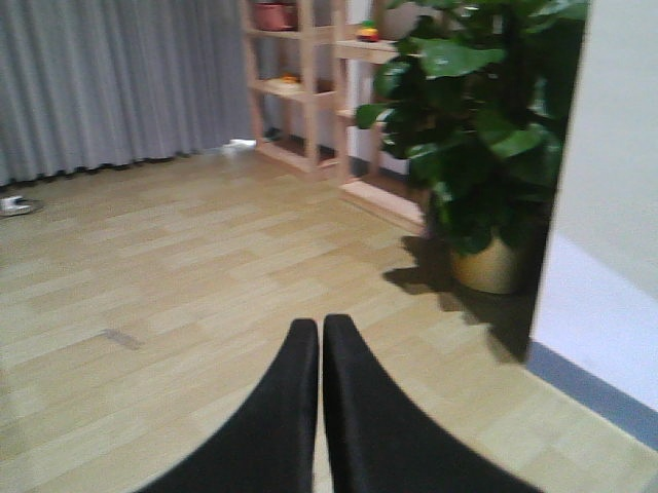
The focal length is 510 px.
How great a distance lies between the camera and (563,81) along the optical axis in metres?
1.37

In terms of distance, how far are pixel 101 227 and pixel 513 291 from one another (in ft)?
5.70

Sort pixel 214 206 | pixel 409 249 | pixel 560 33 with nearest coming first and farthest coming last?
pixel 560 33 < pixel 409 249 < pixel 214 206

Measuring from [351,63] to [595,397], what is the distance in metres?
1.98

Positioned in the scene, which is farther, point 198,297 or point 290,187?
point 290,187

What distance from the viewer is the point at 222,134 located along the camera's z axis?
3.54 meters

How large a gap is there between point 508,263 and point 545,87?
25.24 inches

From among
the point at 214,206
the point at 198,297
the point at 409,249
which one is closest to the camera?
the point at 198,297

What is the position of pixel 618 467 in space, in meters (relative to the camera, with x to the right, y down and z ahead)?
(0.701, 0.571, 1.206)

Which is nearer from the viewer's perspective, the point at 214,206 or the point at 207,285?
the point at 207,285

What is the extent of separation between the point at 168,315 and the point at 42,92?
1.69 m

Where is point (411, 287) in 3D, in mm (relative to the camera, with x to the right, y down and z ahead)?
(354, 237, 1952)

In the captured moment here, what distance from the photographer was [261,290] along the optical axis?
1.75m

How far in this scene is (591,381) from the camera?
53.80 inches

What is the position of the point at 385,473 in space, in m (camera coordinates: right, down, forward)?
(0.008, 0.030, 0.062)

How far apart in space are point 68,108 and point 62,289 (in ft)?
4.35

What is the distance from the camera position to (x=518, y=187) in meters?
1.62

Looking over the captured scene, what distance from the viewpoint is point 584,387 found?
4.560 ft

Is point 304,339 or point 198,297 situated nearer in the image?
point 304,339

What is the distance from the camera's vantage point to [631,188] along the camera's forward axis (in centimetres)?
114.5

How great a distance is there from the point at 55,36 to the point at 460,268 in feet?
7.40

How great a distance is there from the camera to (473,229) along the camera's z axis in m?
1.67

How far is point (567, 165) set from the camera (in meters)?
1.25
